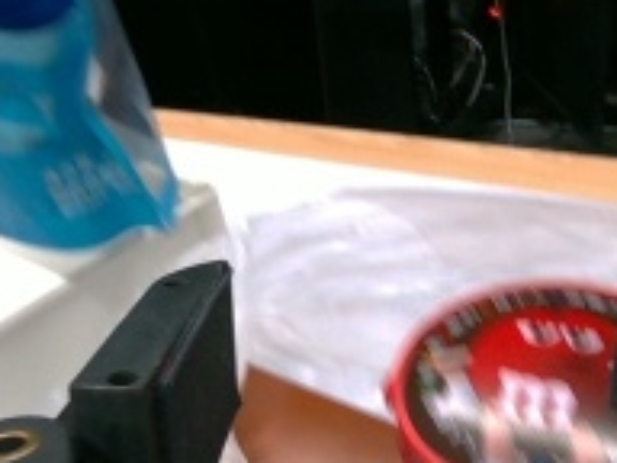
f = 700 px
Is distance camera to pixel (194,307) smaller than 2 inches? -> No.
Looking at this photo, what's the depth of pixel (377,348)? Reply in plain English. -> I'd estimate 11.9 inches.
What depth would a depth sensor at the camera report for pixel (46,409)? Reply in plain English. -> 11.9 inches, roughly.
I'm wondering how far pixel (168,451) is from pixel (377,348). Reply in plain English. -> My estimate is 9.4 inches.
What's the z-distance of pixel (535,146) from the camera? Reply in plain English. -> 74.0 inches.
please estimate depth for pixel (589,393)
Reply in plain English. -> The depth is 5.0 inches.
